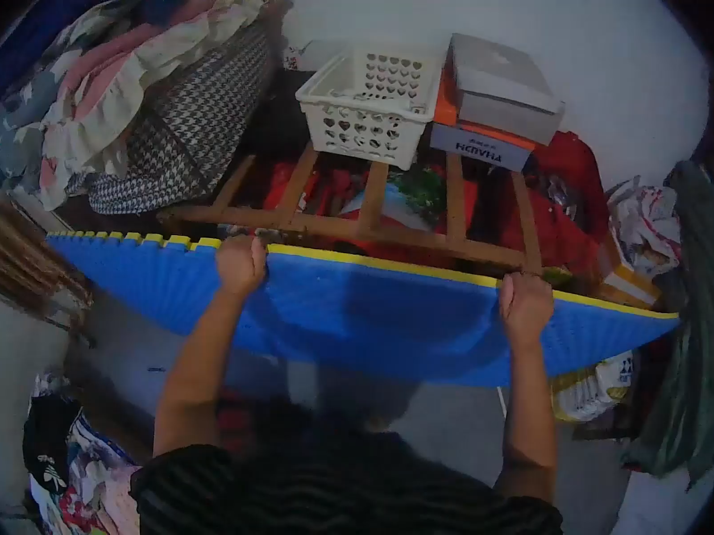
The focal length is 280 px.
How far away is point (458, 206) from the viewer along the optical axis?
1.674 feet

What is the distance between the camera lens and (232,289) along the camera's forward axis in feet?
1.231

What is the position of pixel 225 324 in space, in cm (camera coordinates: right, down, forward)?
(-18.7, 7.9, 35.5)

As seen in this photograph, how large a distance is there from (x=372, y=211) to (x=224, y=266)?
0.924ft

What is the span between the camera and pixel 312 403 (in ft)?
3.817

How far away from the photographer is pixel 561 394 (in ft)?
3.380

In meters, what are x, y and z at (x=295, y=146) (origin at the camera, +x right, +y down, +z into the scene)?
(-0.173, -0.351, 0.729)

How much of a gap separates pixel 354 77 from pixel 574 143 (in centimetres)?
72.2

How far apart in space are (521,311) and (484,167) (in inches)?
31.24

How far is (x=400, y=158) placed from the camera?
21.32 inches

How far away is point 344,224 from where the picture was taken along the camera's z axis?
496 millimetres

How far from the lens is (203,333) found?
321 mm

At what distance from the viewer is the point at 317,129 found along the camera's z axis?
54.0cm

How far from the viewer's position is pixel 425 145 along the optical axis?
605 mm

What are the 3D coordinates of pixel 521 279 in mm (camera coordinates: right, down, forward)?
(221, 14, 322)

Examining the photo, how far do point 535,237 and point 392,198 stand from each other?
12.50 inches
